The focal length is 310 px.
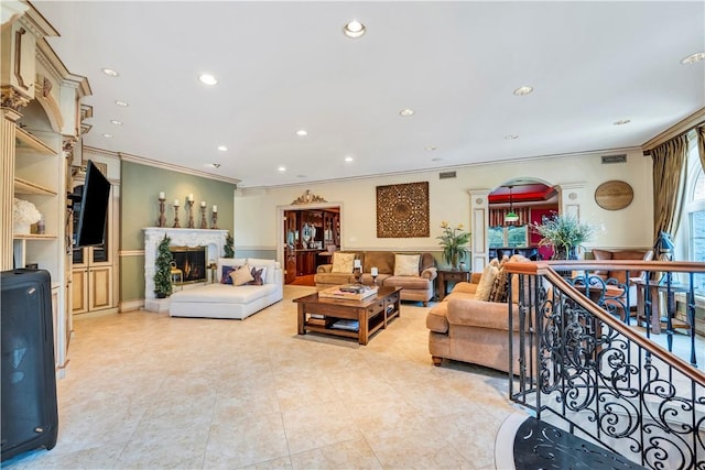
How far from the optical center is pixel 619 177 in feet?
16.4

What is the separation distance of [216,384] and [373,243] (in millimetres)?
4686

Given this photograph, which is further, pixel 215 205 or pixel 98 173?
pixel 215 205

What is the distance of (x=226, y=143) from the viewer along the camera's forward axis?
14.9ft

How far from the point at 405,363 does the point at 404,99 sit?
2615 millimetres

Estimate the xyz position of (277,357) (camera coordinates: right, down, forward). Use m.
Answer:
(-0.77, 1.25, 3.18)

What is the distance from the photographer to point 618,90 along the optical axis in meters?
2.98

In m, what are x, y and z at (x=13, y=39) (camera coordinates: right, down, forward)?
(-2.07, -1.20, 1.89)

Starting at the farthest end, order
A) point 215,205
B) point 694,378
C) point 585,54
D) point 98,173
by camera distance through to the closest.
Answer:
1. point 215,205
2. point 98,173
3. point 585,54
4. point 694,378

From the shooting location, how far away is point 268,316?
477 centimetres

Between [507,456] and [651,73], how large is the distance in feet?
10.8

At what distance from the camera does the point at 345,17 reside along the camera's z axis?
1.98m

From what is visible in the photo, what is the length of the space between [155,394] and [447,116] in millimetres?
3881

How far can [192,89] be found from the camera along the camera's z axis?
290cm

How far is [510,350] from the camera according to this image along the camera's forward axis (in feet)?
7.75

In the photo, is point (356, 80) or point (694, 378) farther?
point (356, 80)

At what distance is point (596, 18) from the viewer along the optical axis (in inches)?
78.4

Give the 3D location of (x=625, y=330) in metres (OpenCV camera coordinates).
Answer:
(1.50, 0.53, 1.70)

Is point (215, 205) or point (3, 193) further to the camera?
point (215, 205)

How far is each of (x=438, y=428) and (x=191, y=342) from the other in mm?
2939

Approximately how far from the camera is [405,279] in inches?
220

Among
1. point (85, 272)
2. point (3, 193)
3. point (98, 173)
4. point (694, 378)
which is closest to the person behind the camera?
point (694, 378)

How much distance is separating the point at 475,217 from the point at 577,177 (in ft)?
5.67
